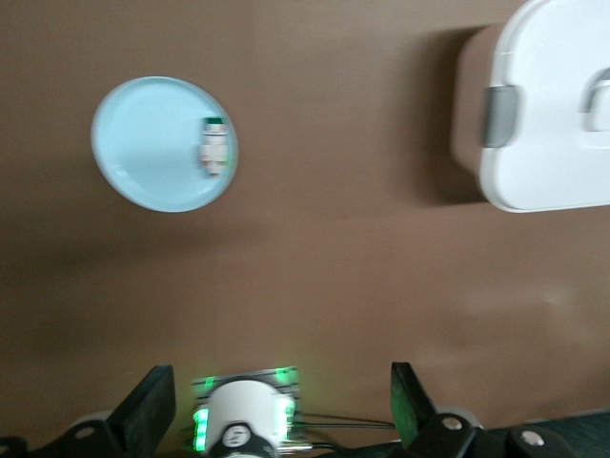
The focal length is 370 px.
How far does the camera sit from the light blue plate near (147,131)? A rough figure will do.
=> That's 0.51 m.
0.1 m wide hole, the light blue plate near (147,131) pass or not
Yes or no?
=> no
